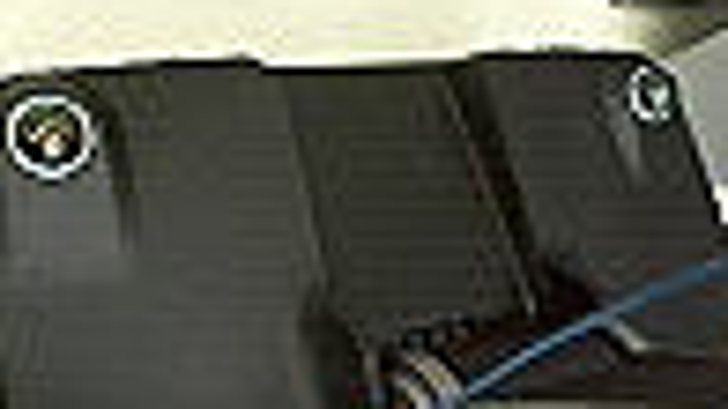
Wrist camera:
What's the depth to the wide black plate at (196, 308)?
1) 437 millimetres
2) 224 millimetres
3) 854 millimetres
1)
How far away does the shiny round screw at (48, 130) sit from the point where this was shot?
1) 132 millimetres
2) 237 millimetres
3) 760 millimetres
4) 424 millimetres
4)
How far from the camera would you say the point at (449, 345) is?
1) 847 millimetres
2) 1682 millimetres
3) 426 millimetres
3)
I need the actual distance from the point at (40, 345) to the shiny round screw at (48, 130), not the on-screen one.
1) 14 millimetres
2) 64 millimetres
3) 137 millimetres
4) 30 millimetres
3)
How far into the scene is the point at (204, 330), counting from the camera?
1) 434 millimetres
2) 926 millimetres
1)
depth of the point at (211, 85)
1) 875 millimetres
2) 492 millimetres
2)
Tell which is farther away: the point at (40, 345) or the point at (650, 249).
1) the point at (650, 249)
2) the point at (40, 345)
1)
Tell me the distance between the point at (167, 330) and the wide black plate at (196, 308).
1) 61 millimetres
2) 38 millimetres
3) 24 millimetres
3)
